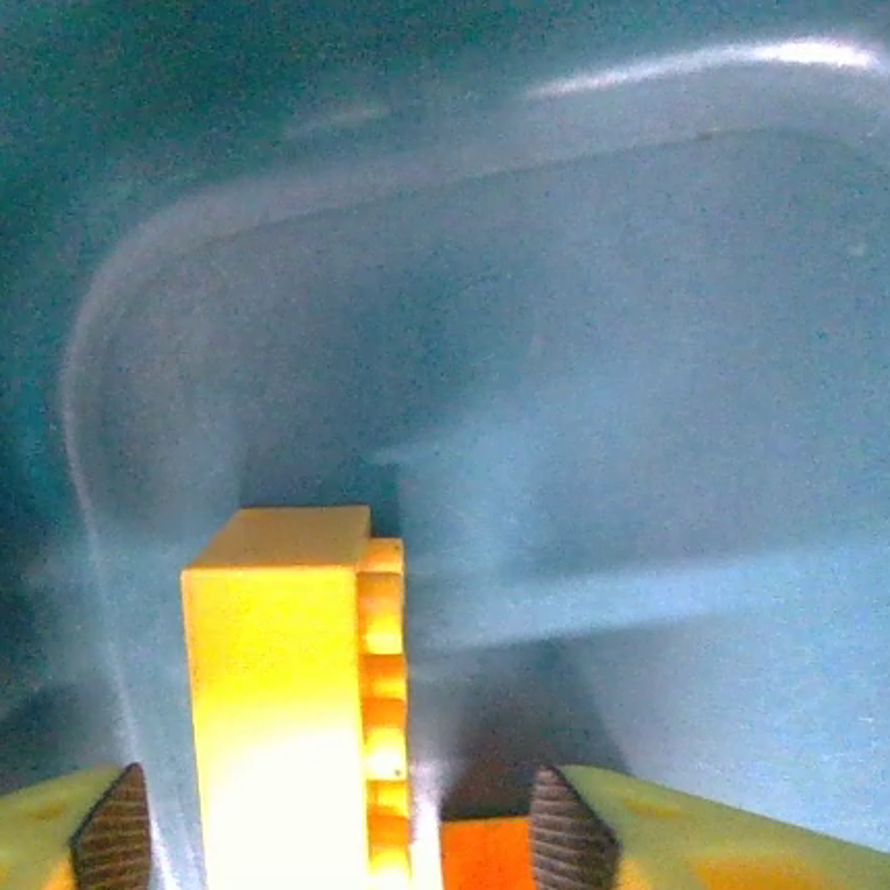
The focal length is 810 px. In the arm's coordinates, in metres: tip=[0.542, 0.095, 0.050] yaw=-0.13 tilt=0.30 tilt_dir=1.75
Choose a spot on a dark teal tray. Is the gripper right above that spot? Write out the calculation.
Dark teal tray: at (657, 371)
Where the gripper would land: (340, 806)
Gap right in the image: about 0.040 m
Gap up in the image: about 0.049 m
Image right, in the arm's axes = (cos(yaw), sin(yaw)) = (cos(-0.13), sin(-0.13)) = (0.992, -0.130)
Image up, in the arm's axes = (-sin(yaw), cos(yaw)) = (0.130, 0.992)
Move = gap right * image right + gap up * image up = 0.040 * (0.992, -0.130) + 0.049 * (0.130, 0.992) = (0.046, 0.043) m
Goal = tip + move = (0.542, 0.095) + (0.046, 0.043) = (0.588, 0.138) m
Length of the move = sqrt(0.046^2 + 0.043^2) = 0.063 m
Lined up (within 0.02 m)? 0.063 >= 0.02, so no
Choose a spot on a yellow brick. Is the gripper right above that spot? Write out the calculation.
Yellow brick: at (284, 702)
Where the gripper would land: (340, 806)
Gap right in the image: about -0.006 m
Gap up in the image: about 0.013 m
Image right, in the arm's axes = (cos(yaw), sin(yaw)) = (cos(-0.13), sin(-0.13)) = (0.992, -0.130)
Image up, in the arm's axes = (-sin(yaw), cos(yaw)) = (0.130, 0.992)
Move = gap right * image right + gap up * image up = -0.006 * (0.992, -0.130) + 0.013 * (0.130, 0.992) = (-0.004, 0.014) m
Goal = tip + move = (0.542, 0.095) + (-0.004, 0.014) = (0.538, 0.109) m
Length of the move = sqrt((-0.004)^2 + 0.014^2) = 0.015 m
Lined up (within 0.02 m)? 0.015 < 0.02, so yes
